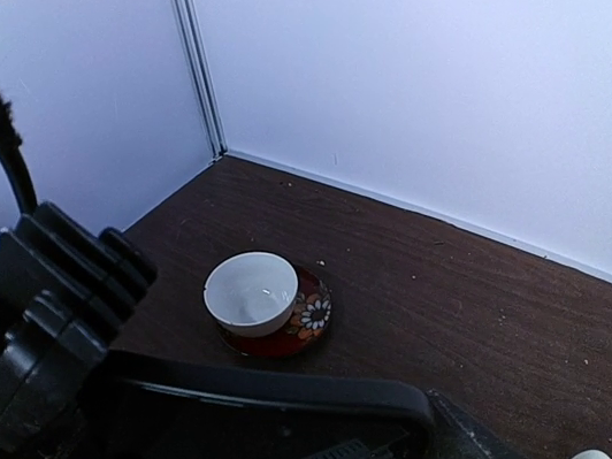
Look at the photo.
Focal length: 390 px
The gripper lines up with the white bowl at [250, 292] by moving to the left.
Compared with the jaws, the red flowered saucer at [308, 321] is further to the right in the image.
